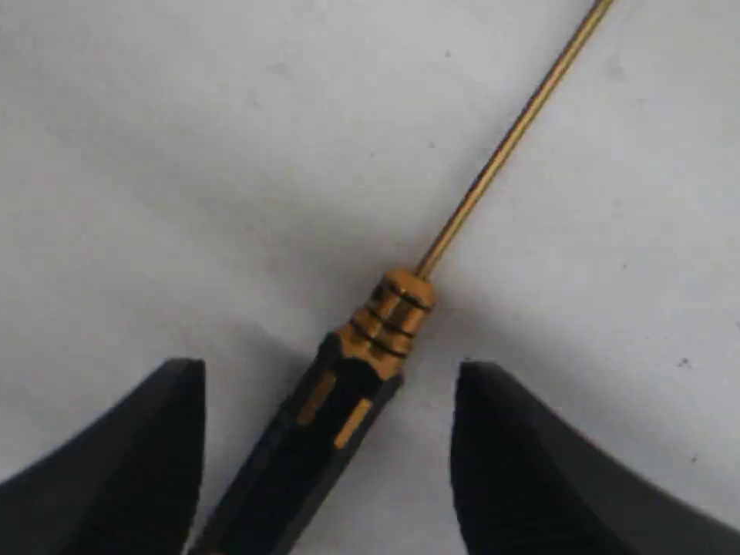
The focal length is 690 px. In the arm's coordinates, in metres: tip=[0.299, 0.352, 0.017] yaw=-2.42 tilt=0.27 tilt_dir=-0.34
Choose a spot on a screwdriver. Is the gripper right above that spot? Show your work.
Screwdriver: pixel (354, 385)
Spot straight below the gripper: (339, 377)
Gap right in the picture ≈ 0.003 m
Gap up in the picture ≈ -0.001 m
Picture right, in the arm's axes = (cos(yaw), sin(yaw)) = (cos(-2.42), sin(-2.42)) = (-0.751, -0.661)
Picture up, in the arm's axes = (-sin(yaw), cos(yaw)) = (0.661, -0.751)
Move = gap right × picture right + gap up × picture up = 0.003 × (-0.751, -0.661) + (-0.001) × (0.661, -0.751) = (-0.003, -0.001) m
New position = tip + move = (0.299, 0.352) + (-0.003, -0.001) = (0.296, 0.351) m
Length of the move = √((-0.003)² + (-0.001)²) = 0.003 m
Lined up (within 0.02 m)? 0.003 < 0.02, so yes
